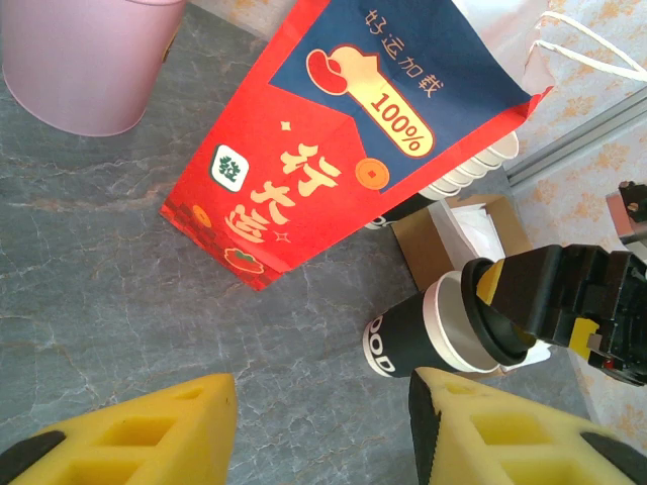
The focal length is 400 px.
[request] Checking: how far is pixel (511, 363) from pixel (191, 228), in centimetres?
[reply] around 27.0 centimeters
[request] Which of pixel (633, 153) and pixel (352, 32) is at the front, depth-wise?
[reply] pixel (352, 32)
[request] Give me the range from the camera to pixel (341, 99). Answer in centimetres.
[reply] around 20.4 centimeters
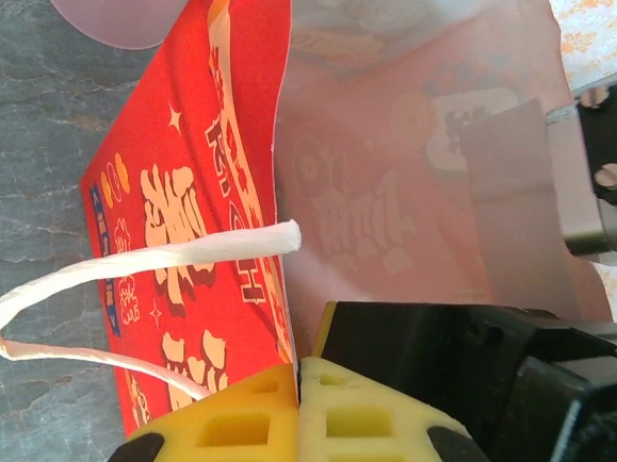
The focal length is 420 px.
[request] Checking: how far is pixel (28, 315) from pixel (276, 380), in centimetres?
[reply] around 25.5 centimeters
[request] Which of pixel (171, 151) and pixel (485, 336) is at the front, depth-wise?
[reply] pixel (485, 336)
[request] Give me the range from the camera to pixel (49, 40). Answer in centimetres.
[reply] around 30.0 centimeters
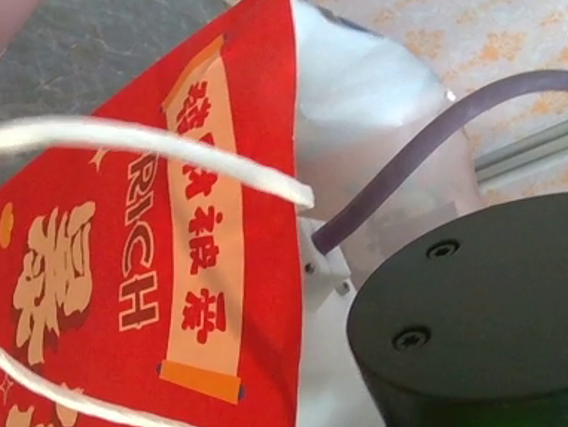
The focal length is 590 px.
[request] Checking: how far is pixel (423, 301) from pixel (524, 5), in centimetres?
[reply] around 68.1 centimeters
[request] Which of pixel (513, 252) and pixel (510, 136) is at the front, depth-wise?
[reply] pixel (513, 252)
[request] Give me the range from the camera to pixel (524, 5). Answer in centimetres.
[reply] around 70.1 centimeters
